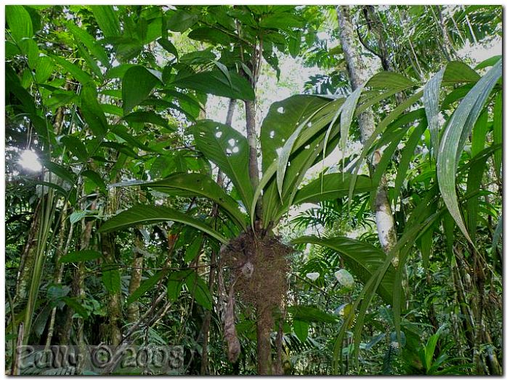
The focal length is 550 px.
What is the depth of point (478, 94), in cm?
170.5
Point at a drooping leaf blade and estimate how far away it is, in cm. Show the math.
Location: (458, 139)
Edge pixels: (449, 212), (499, 61)
Size in the image = √((499 - 449)² + (212 - 61)²) = 159 px
Real size ≈ 48.0 cm
Distance = focal length · real size / size in the image = 550 · 48.0 / 159 = 166.0 cm
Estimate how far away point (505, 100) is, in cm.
239.8
